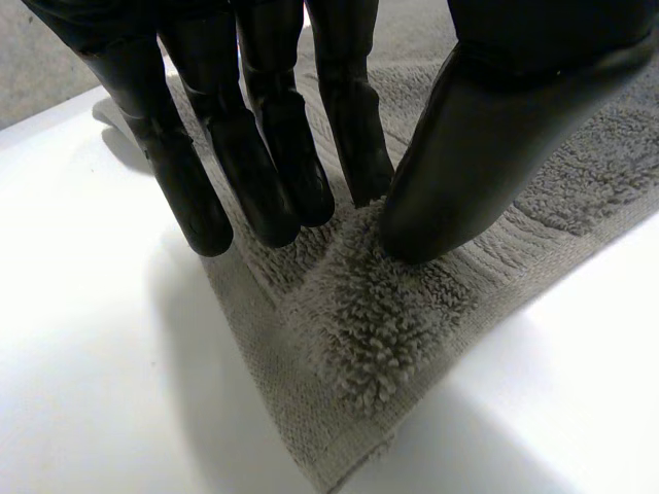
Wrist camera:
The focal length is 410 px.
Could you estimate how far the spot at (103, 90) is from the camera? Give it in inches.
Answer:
22.0 in
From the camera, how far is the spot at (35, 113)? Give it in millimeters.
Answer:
562 mm
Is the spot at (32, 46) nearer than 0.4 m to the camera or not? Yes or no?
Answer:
no
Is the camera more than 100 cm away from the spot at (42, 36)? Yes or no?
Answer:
no
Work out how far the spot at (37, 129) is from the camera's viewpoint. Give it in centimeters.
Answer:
49.0 cm
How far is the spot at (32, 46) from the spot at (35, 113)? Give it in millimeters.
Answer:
86 mm
